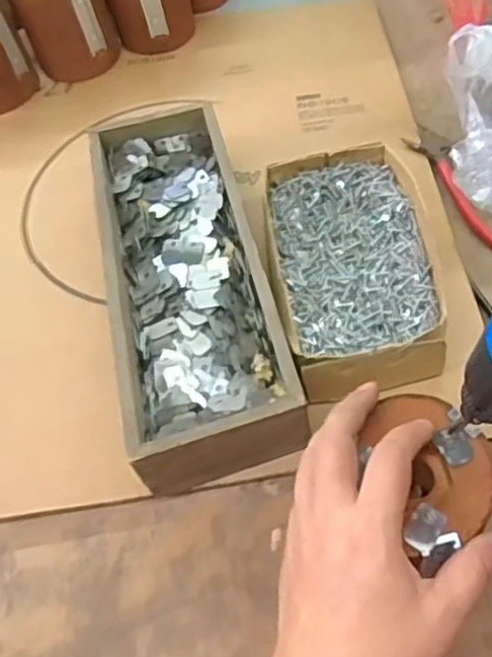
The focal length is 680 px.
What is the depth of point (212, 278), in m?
0.44
